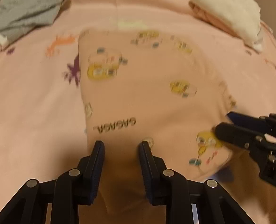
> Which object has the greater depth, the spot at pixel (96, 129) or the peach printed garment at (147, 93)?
The peach printed garment at (147, 93).
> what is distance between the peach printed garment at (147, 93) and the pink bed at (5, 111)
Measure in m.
Approximately 0.176 m.
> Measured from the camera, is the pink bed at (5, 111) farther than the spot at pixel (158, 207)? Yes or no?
Yes.
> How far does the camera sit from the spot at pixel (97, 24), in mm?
Approximately 259 mm.
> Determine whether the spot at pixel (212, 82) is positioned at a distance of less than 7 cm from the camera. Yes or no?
No.
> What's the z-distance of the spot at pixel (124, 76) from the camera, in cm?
Approximately 15.0 cm.
